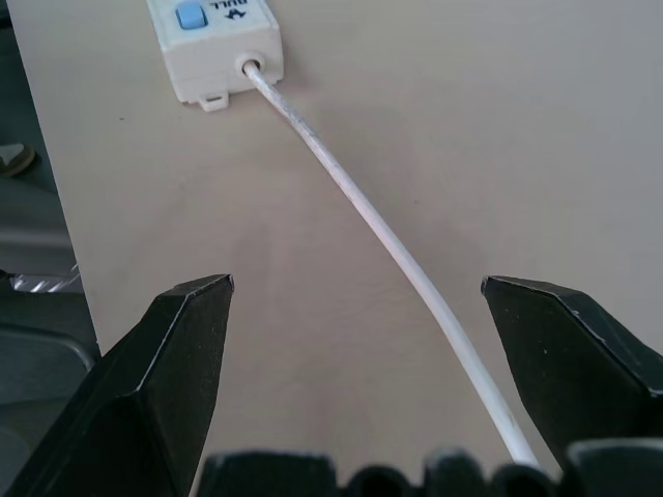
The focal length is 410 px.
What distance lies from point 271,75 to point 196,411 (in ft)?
0.599

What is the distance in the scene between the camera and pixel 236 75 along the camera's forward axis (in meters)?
0.205

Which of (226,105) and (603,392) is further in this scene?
(226,105)

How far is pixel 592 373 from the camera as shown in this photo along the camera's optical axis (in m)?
0.065

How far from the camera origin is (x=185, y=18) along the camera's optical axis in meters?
0.187

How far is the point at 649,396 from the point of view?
57 mm

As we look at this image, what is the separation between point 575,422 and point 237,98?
0.213 metres

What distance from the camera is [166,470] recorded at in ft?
0.207

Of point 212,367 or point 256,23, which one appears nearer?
point 212,367

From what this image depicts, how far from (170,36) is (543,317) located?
191 mm

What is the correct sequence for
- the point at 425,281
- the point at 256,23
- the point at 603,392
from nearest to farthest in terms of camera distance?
1. the point at 603,392
2. the point at 425,281
3. the point at 256,23

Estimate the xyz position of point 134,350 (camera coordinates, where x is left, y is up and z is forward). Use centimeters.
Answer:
(3.0, -1.6, 6.3)

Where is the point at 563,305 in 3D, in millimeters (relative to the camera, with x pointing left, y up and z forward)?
(-42, -10, 72)

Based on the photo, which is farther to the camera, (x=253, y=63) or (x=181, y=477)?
(x=253, y=63)

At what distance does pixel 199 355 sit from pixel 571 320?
67mm

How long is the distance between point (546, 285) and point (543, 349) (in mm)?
14

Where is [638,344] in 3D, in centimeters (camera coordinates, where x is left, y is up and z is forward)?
(-4.9, -1.5, 6.4)

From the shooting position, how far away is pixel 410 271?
0.138 metres

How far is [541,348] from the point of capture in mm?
78

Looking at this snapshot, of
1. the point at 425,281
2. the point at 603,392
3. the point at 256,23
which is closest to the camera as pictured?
the point at 603,392

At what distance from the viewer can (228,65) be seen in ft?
0.655

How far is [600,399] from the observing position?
63 mm
